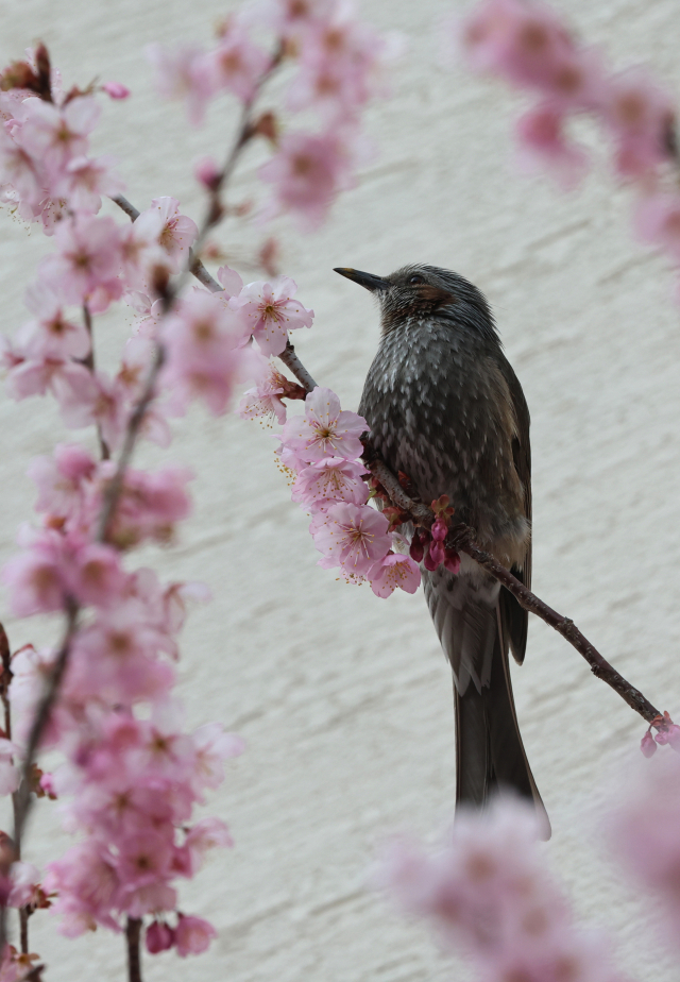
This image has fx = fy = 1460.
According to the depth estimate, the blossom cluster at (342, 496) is 0.525 meters from the camera.
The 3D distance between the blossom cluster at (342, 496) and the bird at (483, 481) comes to 0.156 meters.
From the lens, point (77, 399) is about 0.387 meters away.
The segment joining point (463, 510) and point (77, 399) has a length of 0.310 meters.
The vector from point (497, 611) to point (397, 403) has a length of 0.122 meters.
